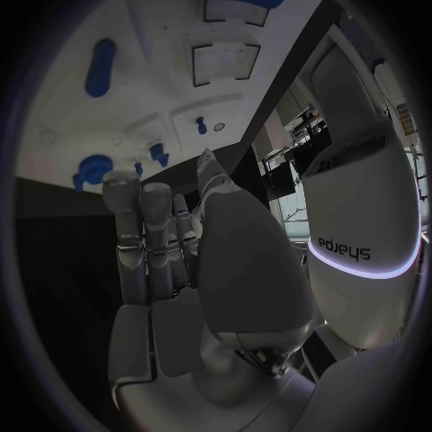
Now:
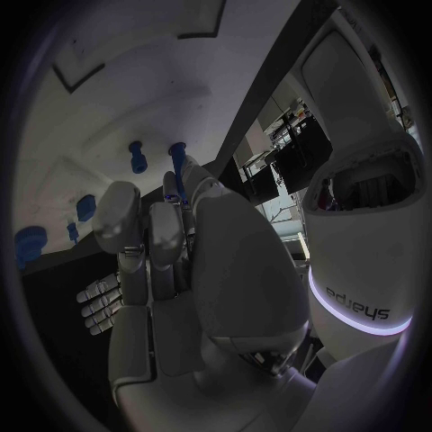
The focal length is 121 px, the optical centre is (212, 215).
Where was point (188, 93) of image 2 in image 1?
[231, 96]
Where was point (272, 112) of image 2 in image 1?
[292, 109]
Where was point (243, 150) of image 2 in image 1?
[263, 143]
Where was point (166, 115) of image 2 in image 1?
[219, 106]
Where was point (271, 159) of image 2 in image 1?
[290, 156]
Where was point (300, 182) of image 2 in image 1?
hidden
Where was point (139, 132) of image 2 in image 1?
[202, 112]
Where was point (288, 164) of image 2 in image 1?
[305, 161]
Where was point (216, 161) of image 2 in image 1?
[240, 144]
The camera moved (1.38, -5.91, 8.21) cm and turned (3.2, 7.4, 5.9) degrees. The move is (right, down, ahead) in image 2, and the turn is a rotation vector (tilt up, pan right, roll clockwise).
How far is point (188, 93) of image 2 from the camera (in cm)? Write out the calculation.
In image 1: (231, 96)
Lens distortion: too large to triangulate
Depth ≈ 7.6 cm
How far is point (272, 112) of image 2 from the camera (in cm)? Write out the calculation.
In image 1: (292, 109)
Lens distortion: too large to triangulate
Depth ≈ 75.9 cm
